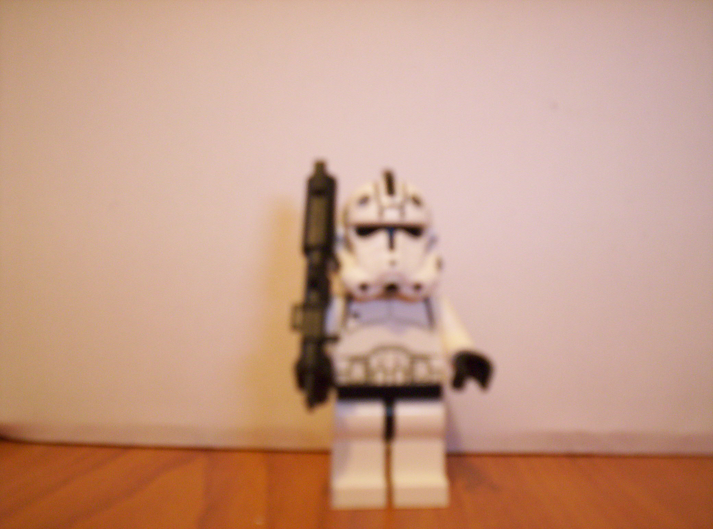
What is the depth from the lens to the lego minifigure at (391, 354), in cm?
10.5
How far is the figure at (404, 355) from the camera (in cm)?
10.5
